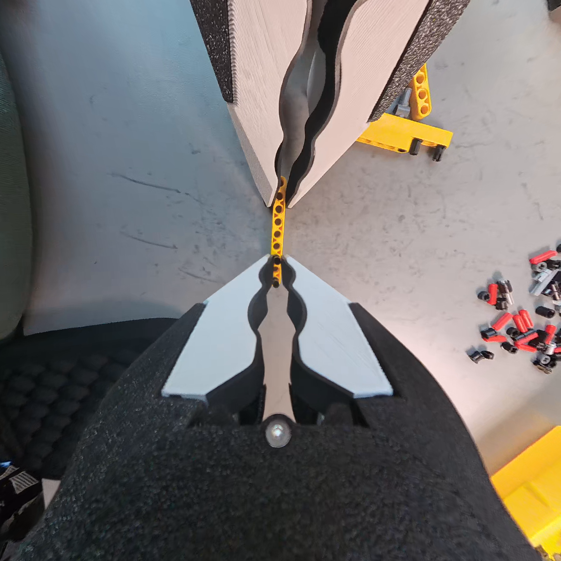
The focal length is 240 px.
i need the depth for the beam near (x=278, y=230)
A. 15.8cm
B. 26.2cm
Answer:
A
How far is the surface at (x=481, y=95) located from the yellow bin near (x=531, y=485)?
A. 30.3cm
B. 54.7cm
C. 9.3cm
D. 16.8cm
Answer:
A
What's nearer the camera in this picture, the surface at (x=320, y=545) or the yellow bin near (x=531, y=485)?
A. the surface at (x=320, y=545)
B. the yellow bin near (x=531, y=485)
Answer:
A
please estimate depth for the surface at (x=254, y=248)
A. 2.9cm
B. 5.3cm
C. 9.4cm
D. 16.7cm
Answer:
D
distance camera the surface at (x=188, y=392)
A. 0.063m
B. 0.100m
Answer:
A
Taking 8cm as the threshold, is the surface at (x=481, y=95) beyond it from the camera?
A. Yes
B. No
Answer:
A
